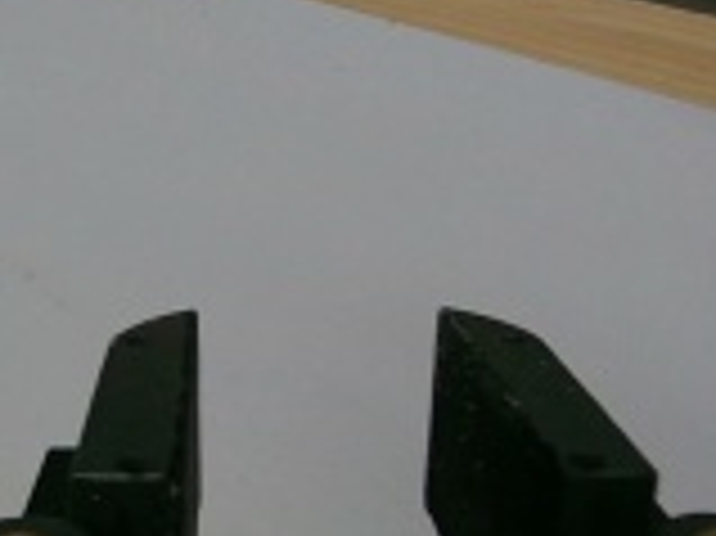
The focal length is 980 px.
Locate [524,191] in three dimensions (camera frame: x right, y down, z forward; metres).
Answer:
(0.049, -0.023, 0.306)

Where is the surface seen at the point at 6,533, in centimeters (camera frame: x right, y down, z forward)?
(-2.6, 1.9, 6.8)

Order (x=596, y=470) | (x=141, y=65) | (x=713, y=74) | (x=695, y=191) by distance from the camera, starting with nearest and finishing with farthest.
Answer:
(x=596, y=470) → (x=695, y=191) → (x=141, y=65) → (x=713, y=74)

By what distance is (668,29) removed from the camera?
40.9cm

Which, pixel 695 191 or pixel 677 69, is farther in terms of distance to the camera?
pixel 677 69

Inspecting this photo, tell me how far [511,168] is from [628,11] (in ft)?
0.465

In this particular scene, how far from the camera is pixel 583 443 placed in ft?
0.263

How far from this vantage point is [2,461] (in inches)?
8.91

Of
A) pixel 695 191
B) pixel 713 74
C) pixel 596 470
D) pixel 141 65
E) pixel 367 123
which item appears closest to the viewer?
pixel 596 470

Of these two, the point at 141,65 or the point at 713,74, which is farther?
the point at 713,74

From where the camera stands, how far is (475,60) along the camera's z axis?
359mm

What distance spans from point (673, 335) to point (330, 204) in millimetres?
103

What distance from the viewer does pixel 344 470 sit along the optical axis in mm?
229

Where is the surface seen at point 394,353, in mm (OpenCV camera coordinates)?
(9, 22, 257)

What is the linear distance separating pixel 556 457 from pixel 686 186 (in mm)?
248

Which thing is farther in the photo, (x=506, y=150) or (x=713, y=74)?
(x=713, y=74)

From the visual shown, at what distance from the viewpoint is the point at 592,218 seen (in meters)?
0.297

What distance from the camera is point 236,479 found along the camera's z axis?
0.226 m

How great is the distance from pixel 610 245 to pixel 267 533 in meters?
0.134

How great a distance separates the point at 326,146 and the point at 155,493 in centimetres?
25.6

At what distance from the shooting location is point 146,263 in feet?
0.916

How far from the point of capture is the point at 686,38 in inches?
15.89

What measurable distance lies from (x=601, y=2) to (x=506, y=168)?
14.6 cm
